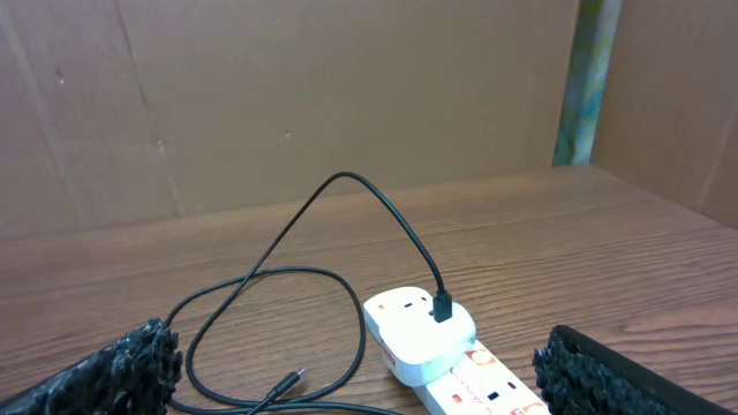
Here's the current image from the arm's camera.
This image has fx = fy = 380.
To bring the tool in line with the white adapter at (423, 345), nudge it right.
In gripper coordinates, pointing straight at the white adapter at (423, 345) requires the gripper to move down.
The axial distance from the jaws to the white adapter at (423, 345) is 5 in.
